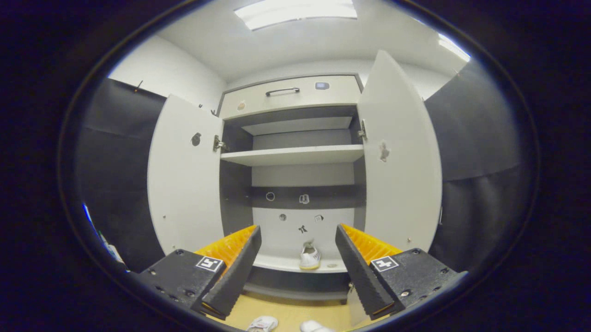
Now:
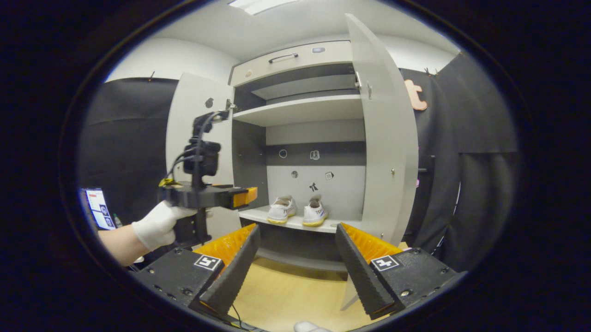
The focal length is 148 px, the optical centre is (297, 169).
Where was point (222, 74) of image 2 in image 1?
[210, 99]
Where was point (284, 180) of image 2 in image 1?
[272, 222]
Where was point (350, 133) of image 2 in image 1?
[341, 177]
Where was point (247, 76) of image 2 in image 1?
[240, 109]
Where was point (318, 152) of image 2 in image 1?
[308, 196]
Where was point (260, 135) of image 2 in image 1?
[246, 176]
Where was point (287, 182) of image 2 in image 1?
[275, 225]
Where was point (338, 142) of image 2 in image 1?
[328, 185]
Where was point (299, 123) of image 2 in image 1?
[288, 164]
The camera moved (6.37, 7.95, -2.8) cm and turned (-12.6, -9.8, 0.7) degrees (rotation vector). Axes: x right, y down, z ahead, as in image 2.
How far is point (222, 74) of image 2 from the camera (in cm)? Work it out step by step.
In image 1: (210, 99)
Lens distortion: too large to triangulate
Estimated depth ≈ 110.8 cm
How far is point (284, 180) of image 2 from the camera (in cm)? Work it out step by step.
In image 1: (272, 222)
Lens distortion: too large to triangulate
Estimated depth ≈ 76.1 cm
